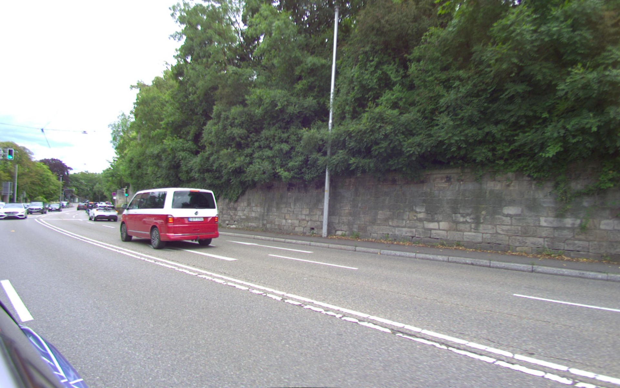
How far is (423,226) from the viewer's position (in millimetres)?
10889

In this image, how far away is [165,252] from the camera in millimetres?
10572

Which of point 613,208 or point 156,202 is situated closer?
point 613,208

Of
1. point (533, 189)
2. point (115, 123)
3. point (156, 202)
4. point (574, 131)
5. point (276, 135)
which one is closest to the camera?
point (574, 131)

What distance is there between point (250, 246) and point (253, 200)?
489cm

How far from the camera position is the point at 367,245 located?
11917 mm

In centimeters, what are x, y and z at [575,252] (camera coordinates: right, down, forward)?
(695, 148, 827)

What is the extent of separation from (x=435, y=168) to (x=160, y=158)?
64.9 ft

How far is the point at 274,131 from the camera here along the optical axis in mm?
14788

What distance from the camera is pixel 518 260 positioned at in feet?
28.1

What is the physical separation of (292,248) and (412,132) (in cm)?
617

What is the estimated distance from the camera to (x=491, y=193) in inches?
381

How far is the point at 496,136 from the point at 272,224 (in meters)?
10.2

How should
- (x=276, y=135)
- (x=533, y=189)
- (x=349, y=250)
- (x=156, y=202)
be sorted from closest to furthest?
(x=533, y=189) → (x=349, y=250) → (x=276, y=135) → (x=156, y=202)

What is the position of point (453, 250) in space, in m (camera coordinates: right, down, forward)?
(4.69, 1.75, 10.17)

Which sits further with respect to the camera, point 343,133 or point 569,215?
point 343,133

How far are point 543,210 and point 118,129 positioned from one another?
3621 cm

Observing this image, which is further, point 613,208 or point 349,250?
point 349,250

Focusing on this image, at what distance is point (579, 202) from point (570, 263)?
1568mm

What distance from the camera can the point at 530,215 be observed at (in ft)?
29.4

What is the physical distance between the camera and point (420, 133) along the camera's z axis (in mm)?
10489

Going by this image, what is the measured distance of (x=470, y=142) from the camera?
9.57 m

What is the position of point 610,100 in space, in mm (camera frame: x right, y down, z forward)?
(6956, -2058, 7344)
